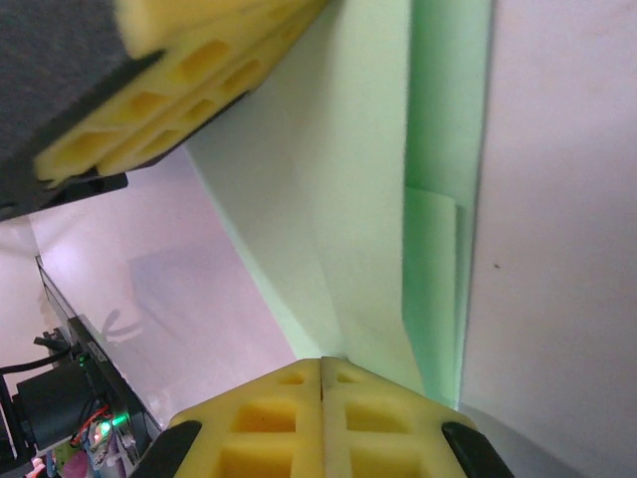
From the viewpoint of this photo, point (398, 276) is 0.078 m away.
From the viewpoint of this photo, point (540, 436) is 0.064 m away.
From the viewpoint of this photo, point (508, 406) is 0.067 m away.
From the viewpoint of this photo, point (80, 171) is 0.067 m away.
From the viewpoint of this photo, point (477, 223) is 0.063 m away.
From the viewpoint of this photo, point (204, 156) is 0.123 m away.
